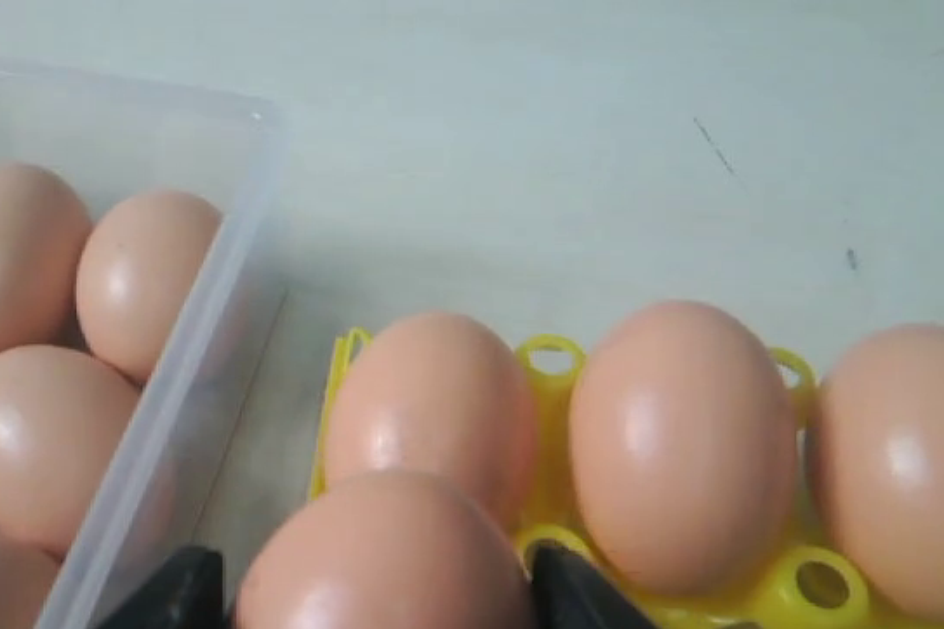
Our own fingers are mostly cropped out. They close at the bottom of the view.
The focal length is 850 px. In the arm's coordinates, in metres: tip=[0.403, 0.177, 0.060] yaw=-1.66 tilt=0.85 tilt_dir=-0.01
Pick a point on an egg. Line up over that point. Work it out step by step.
Egg: pixel (684, 426)
Where the gripper would land: (381, 608)
Offset right in the image ≈ 0.049 m
Offset up in the image ≈ 0.034 m
Image right, in the arm's axes = (cos(yaw), sin(yaw)) = (cos(-1.66), sin(-1.66)) = (-0.089, -0.996)
Image up, in the arm's axes = (-sin(yaw), cos(yaw)) = (0.996, -0.089)
Move = offset right × image right + offset up × image up = 0.049 × (-0.089, -0.996) + 0.034 × (0.996, -0.089) = (0.030, -0.052) m
New position = tip + move = (0.403, 0.177) + (0.030, -0.052) = (0.433, 0.125) m
Length of the move = √(0.030² + (-0.052)²) = 0.060 m
Lined up before moving (within 0.02 m)? 0.060 ≥ 0.02, so no
